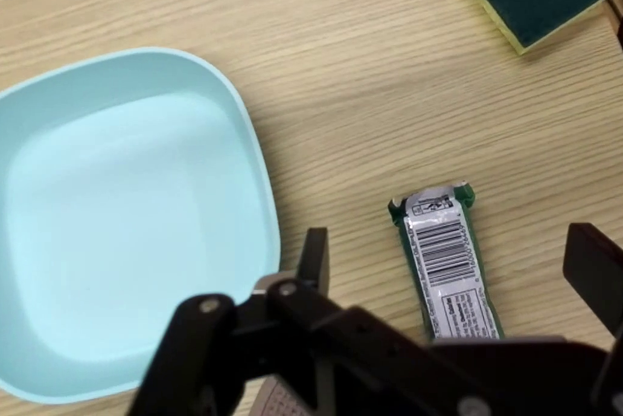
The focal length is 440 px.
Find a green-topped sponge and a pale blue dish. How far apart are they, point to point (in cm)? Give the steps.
Green-topped sponge: at (530, 6), depth ≈ 26.2 cm
Pale blue dish: at (125, 218), depth ≈ 27.4 cm
Gap across the image ≈ 27.7 cm
Depth gap = 27.4 - 26.2 = 1.2 cm
Distance = √(gap across the image² + depth gap²) = √(27.7² + 1.2²) = 27.7 cm
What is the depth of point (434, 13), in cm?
28.3
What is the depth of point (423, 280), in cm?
23.8
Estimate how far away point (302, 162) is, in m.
0.275
